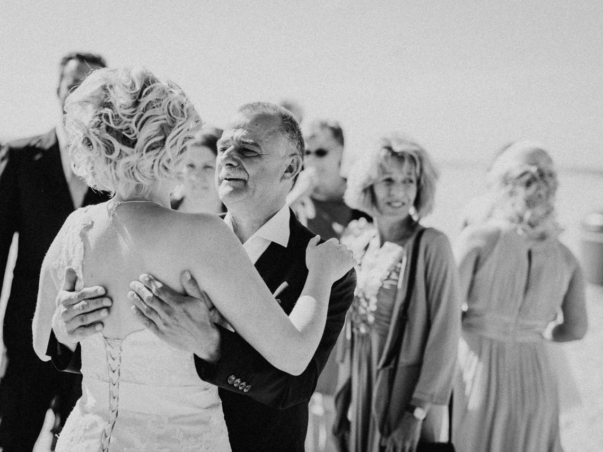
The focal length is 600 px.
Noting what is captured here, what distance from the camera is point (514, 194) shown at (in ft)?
10.8

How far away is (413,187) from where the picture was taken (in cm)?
310

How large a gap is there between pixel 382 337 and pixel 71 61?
6.99 ft

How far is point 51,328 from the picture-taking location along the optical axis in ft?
5.77

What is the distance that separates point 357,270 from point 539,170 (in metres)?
1.11

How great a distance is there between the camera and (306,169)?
4.68 metres

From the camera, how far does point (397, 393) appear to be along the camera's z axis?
292cm

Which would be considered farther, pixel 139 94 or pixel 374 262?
pixel 374 262

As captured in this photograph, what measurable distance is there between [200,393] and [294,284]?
1.82 ft

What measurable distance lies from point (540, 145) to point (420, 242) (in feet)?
3.31

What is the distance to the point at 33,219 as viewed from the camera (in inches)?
115

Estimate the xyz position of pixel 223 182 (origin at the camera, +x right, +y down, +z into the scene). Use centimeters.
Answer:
(-30, -17, 234)

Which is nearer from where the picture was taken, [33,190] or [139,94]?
[139,94]

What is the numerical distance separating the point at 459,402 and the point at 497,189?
1197mm

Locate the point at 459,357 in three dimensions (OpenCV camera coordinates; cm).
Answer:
(89, 75, 343)

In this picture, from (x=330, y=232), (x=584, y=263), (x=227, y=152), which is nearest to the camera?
(x=227, y=152)

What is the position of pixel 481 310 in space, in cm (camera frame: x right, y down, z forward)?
(97, 46, 328)

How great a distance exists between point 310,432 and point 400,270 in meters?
1.67

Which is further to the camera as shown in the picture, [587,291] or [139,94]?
[587,291]

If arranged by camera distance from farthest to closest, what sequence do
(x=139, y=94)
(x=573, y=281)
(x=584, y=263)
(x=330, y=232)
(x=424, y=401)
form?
(x=584, y=263) → (x=330, y=232) → (x=573, y=281) → (x=424, y=401) → (x=139, y=94)

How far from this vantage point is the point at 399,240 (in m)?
3.12

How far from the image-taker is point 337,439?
3.23 metres

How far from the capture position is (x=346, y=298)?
2.01 meters
